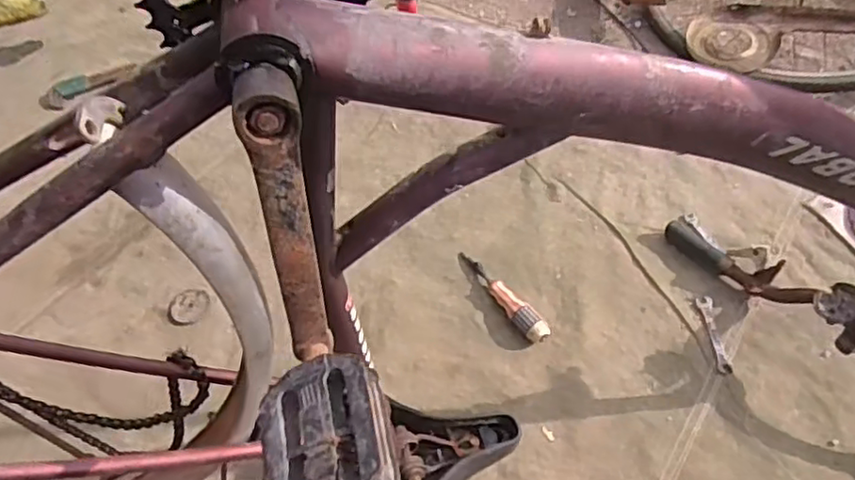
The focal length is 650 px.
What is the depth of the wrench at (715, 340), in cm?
88.8
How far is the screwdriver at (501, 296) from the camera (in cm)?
93.6
